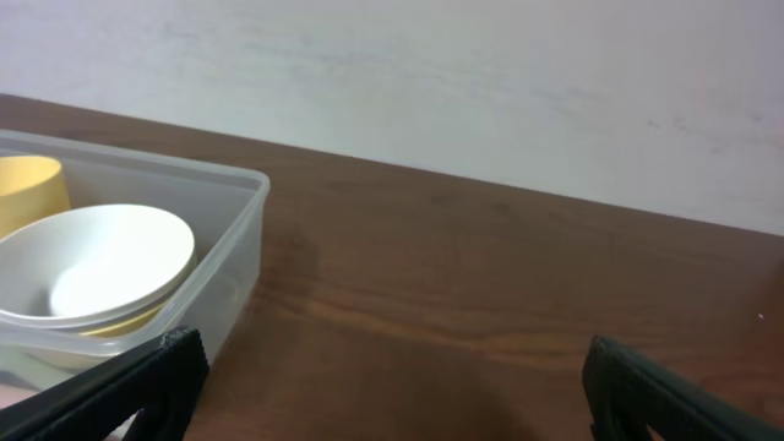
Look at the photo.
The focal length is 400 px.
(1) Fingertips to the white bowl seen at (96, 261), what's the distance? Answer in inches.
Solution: The fingertips are 12.0 in from the white bowl seen at (96, 261).
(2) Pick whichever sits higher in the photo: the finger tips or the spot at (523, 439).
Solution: In the photo, the finger tips appear higher than the spot at (523, 439).
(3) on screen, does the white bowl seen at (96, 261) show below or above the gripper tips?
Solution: The white bowl seen at (96, 261) appears above the gripper tips in the camera image.
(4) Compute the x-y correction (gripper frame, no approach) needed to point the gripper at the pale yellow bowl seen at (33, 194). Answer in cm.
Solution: The in-plane displacement from the gripper axis to the pale yellow bowl seen at (33, 194) amounts to 24.8 cm to the left and 2.7 cm down.
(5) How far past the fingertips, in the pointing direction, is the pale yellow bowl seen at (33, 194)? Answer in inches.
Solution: That'd be 7.2 in.
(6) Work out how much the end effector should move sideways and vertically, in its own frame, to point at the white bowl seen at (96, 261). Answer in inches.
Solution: In the gripper frame, pointing the fingers straight at the white bowl seen at (96, 261) calls for a shift of 8.9 in to the left and 3.3 in down.
